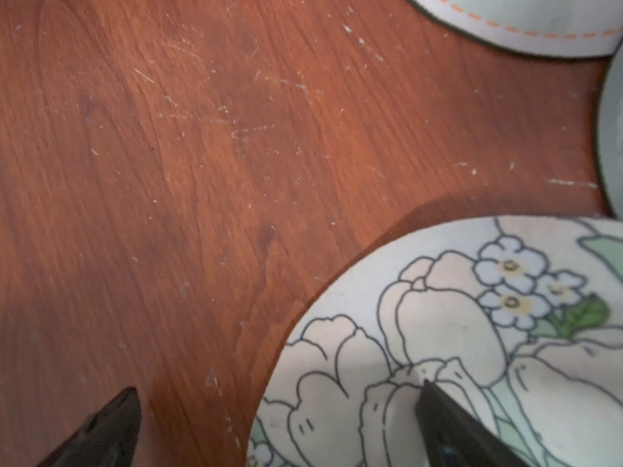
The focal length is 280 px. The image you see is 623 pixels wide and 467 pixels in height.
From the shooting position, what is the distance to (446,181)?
11.6 cm

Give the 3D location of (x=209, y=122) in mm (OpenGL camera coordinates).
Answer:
(-43, 43, -114)

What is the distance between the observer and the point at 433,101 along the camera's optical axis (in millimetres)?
122

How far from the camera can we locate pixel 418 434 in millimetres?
99

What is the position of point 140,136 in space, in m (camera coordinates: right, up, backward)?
(-0.072, 0.038, -0.111)

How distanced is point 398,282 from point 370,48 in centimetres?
9.3

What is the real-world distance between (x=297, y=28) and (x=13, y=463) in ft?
0.63

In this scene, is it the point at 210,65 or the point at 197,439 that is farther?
the point at 210,65

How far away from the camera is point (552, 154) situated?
121 mm

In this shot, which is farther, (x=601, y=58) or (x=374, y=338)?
(x=601, y=58)

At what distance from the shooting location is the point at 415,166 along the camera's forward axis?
11.7 cm

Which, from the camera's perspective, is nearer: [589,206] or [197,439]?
[197,439]

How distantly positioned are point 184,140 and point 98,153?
0.04 metres

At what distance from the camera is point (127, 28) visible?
11.8 centimetres

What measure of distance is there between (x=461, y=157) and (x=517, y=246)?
37mm

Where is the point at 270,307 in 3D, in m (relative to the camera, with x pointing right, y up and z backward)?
(-0.016, -0.026, -0.104)

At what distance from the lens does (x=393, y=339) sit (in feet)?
0.34

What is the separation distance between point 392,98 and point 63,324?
154 millimetres

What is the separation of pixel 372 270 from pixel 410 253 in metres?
0.02

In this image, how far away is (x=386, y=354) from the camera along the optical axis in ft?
0.34

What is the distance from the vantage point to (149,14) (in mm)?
120
